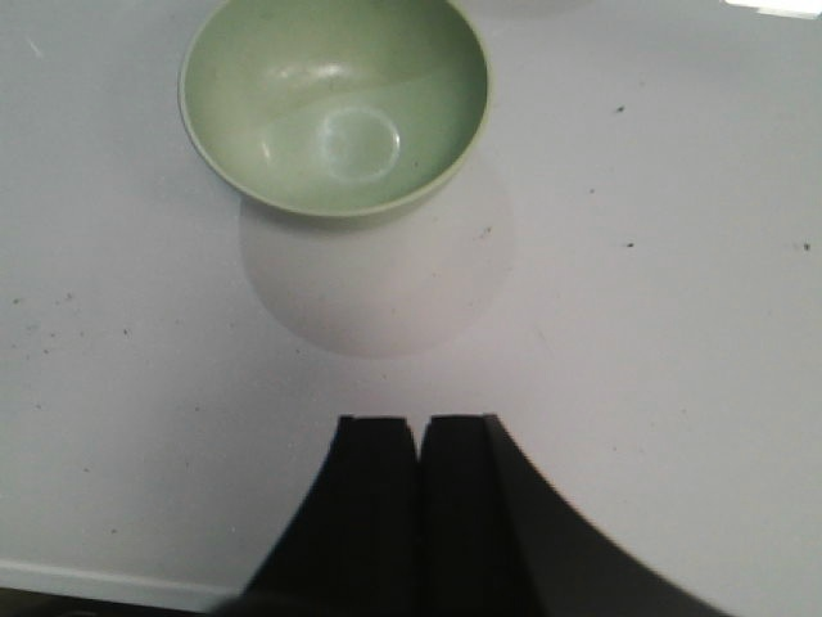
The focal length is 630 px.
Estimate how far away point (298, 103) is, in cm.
34.0
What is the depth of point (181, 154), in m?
0.326
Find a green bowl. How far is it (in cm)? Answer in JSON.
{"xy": [332, 108], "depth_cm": 33.9}
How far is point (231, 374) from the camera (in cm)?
28.7
